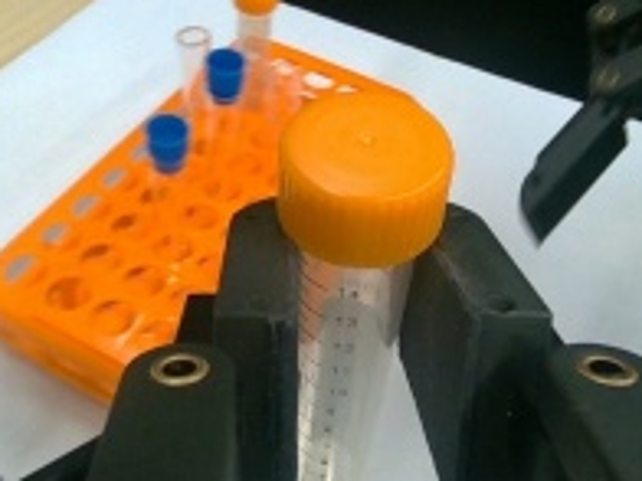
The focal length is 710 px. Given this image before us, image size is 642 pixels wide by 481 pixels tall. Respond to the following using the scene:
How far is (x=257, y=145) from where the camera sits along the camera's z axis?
1.223 feet

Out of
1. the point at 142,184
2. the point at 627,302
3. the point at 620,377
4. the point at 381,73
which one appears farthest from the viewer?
the point at 381,73

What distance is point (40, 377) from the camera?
31.8 cm

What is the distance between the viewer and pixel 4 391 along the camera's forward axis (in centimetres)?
31.2

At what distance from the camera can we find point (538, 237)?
215 mm

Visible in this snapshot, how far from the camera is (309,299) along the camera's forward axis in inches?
3.63

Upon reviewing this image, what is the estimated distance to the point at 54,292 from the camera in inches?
11.68

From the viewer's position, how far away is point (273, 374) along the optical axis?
0.253 feet

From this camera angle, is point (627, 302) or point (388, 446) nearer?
point (388, 446)

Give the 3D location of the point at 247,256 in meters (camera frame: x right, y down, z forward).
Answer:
(-0.009, 0.002, 0.086)

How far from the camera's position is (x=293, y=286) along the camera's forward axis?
8.3 centimetres

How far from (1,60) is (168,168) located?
0.31 meters

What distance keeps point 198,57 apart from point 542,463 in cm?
27.5

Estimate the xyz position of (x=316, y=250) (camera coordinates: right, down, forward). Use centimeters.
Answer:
(-0.1, 0.1, 8.6)

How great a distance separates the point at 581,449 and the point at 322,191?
0.121ft

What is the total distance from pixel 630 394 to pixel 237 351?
0.04 metres

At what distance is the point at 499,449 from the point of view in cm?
8.2

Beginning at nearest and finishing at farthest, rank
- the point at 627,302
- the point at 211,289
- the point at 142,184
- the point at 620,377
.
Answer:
the point at 620,377 → the point at 211,289 → the point at 142,184 → the point at 627,302

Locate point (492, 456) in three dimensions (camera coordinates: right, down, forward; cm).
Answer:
(1.9, 2.4, 8.3)

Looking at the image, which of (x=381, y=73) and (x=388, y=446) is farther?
(x=381, y=73)

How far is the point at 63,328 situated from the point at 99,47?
0.27m
